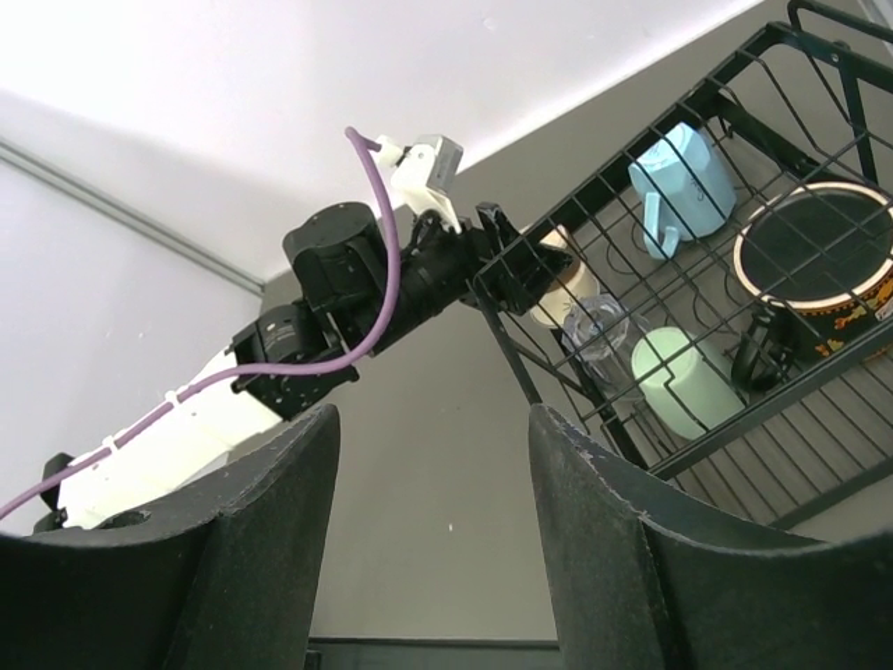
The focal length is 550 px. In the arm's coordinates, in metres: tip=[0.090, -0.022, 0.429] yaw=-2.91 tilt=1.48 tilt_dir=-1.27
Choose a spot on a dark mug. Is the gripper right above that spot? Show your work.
Dark mug: pixel (814, 251)
Spot straight below the gripper: (765, 595)
Error right in the picture ≈ 0.118 m
Error up in the picture ≈ 0.195 m
Picture right, in the arm's axes = (cos(yaw), sin(yaw)) = (cos(-2.91), sin(-2.91)) = (-0.973, -0.230)
Picture up, in the arm's axes = (-sin(yaw), cos(yaw)) = (0.230, -0.973)
Move = error right × picture right + error up × picture up = 0.118 × (-0.973, -0.230) + 0.195 × (0.230, -0.973) = (-0.070, -0.217) m
Target = tip + move = (0.090, -0.022) + (-0.070, -0.217) = (0.020, -0.239) m
Distance to move = √((-0.070)² + (-0.217)²) = 0.228 m
Lined up (within 0.02 m)? 0.228 ≥ 0.02, so no
